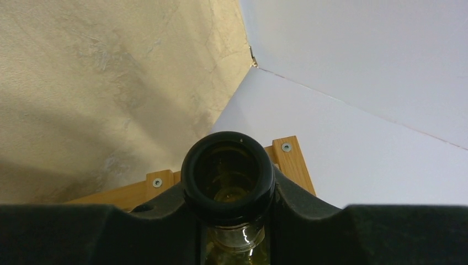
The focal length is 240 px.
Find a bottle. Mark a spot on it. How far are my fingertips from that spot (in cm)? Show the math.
Where the fingertips would meet: at (235, 160), depth: about 15.0 cm
Bottle: at (228, 176), depth: about 10.5 cm
Forward = object depth - fingertip depth = 10.5 - 15.0 = -4.5 cm
Right of the fingertips: about -0.3 cm
Down from the fingertips: about 0.2 cm
Distance = sqrt(forward^2 + right^2 + down^2) = sqrt((-4.5)^2 + (-0.3)^2 + 0.2^2) = 4.5 cm
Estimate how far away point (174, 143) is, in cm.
33.3
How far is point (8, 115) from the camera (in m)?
0.154
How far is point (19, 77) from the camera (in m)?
0.150
